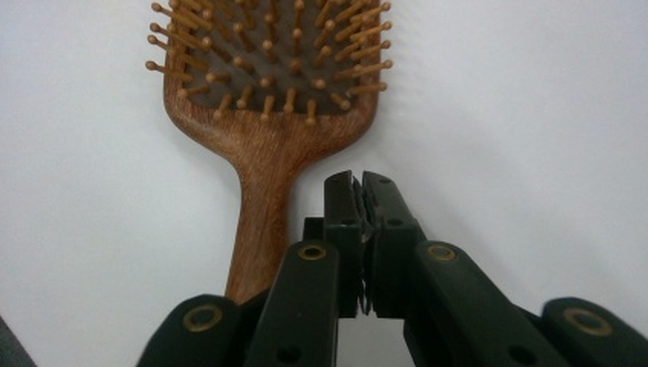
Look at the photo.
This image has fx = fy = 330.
what is distance of the handle at (263, 222) to the camera
Answer in meters. Return JSON. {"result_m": 0.113}
Find the depth of the spot at pixel (162, 179). Answer in meters. Return JSON. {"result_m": 0.129}
What's the distance from my viewpoint to the spot at pixel (226, 242) in meters? Return JSON. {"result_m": 0.127}
How far away does the spot at pixel (465, 57) sit from the point where this was shot in meters? Return JSON. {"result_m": 0.149}
For the spot at pixel (520, 19) and the spot at pixel (86, 159), which is farther from the camera? Return JSON. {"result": "spot at pixel (520, 19)"}
I want to know how far the spot at pixel (350, 168) is from the camera. Answer in meters. Return JSON. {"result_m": 0.135}
